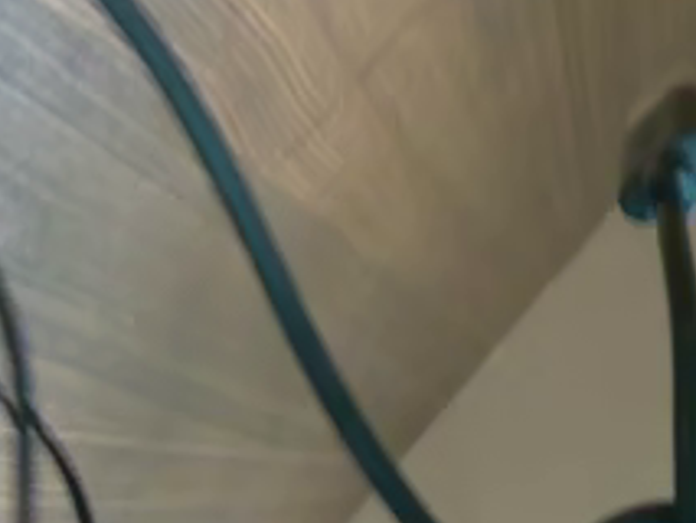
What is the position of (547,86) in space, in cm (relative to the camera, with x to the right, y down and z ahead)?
(10.2, -8.9, 54.1)

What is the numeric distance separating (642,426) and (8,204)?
596 mm

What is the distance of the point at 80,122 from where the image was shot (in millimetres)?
299

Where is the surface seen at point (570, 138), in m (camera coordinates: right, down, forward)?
(0.132, -0.073, 0.626)

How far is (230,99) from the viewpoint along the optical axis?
1.127 ft

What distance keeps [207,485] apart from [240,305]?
0.146 m

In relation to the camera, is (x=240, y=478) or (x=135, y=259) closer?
(x=135, y=259)

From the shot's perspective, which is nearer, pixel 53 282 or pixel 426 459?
pixel 53 282

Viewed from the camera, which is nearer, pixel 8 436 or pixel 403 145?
pixel 8 436

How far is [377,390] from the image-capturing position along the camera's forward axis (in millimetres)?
658

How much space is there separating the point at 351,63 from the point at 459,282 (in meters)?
0.278

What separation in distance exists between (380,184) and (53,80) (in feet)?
0.671

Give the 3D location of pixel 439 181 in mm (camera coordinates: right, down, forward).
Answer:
(45, -38, 513)

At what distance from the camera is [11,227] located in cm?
30.6

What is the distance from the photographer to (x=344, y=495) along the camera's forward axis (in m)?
0.765

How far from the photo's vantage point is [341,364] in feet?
1.899

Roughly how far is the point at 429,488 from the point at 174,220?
514 mm

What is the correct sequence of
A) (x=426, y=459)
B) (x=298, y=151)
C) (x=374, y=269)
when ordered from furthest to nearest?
(x=426, y=459), (x=374, y=269), (x=298, y=151)

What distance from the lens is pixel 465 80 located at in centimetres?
46.1

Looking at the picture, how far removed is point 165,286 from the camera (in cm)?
38.6

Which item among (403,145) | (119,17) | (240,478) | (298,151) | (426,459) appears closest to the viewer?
(119,17)

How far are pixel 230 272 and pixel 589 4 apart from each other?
0.224m

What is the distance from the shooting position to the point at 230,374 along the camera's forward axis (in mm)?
477
